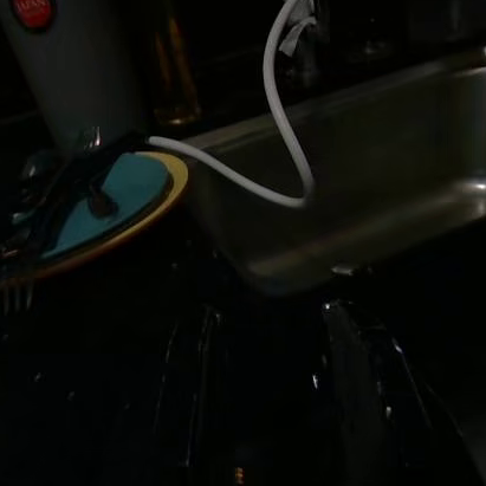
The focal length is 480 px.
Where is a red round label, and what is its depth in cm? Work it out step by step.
Pixel: (31, 1)
Edges: (15, 12), (51, 0)
Size in pixels = √((51 − 15)² + (12 − 0)²) = 38 px
Actual size ≈ 3.7 cm
Depth = focal length × actual size / size in pixels = 480 × 3.7 / 38 = 46.7 cm
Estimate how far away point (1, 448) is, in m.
0.181
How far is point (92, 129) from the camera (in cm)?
51.2
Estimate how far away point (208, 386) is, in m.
0.080
